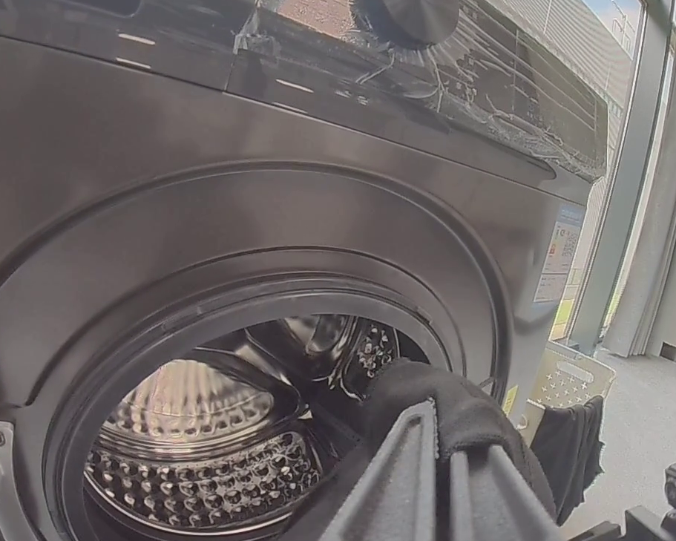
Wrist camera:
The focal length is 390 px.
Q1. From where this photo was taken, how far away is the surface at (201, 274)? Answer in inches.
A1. 8.0 in

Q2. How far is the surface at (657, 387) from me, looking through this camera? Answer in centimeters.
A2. 141.7 cm

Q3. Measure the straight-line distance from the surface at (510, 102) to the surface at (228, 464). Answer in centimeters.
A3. 60.9 cm

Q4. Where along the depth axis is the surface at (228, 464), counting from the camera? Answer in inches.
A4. 22.5 in

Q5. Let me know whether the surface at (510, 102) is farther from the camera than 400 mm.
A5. nope

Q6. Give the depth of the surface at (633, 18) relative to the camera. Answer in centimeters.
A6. 133.9 cm

